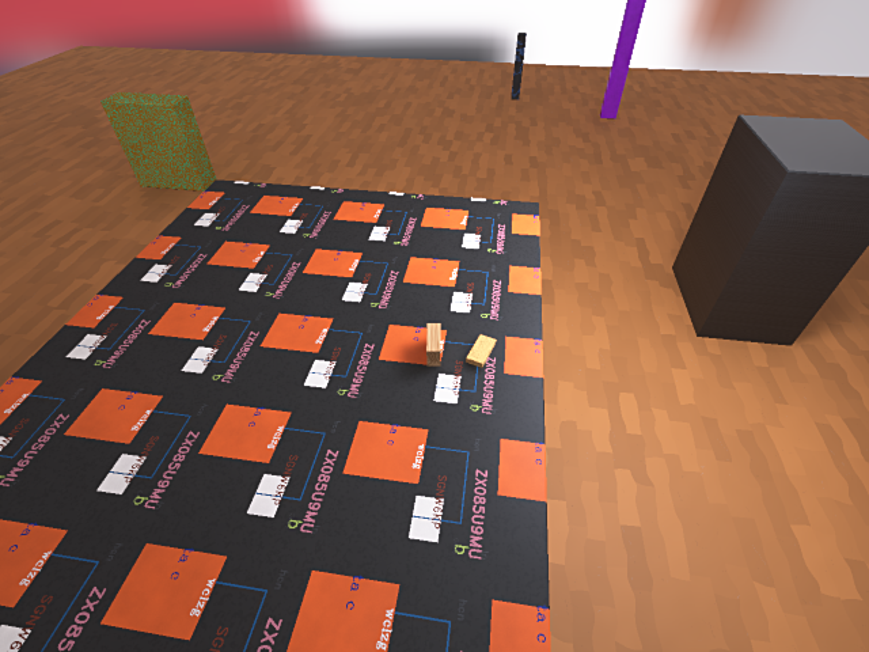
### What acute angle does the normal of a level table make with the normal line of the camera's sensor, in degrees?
46°

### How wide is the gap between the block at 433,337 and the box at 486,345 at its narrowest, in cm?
4.3 cm

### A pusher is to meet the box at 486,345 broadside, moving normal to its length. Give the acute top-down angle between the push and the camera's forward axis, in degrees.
64°

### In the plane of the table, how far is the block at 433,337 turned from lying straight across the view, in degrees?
90°

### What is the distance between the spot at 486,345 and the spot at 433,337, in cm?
9.5 cm

